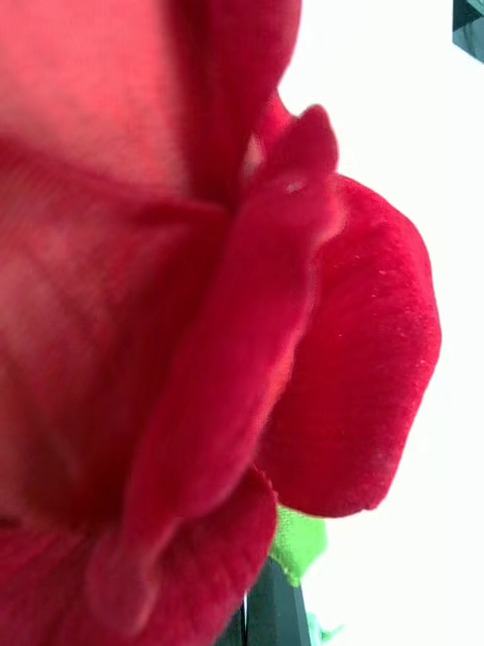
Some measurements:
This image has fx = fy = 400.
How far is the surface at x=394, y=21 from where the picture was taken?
26.6 cm

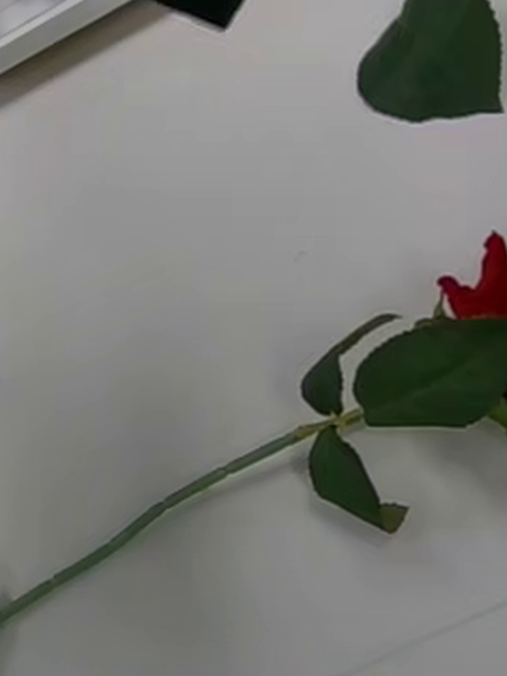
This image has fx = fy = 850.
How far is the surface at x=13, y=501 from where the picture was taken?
43.2 cm

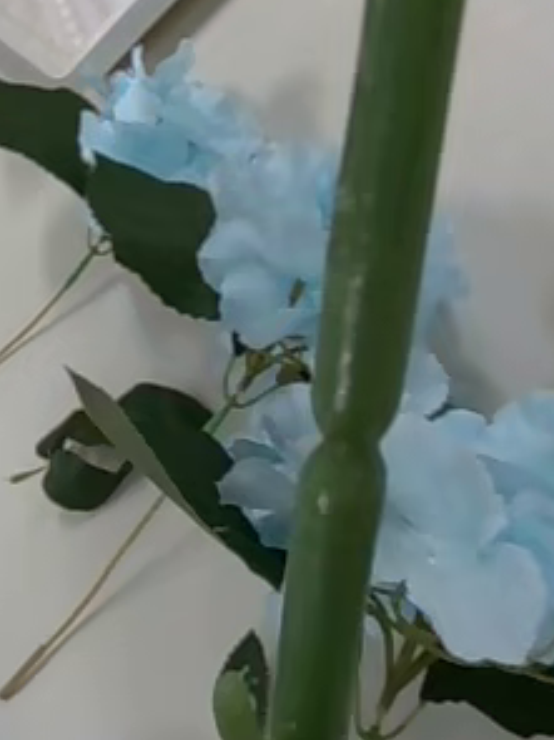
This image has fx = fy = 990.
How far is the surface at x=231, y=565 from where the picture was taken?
43.4 cm

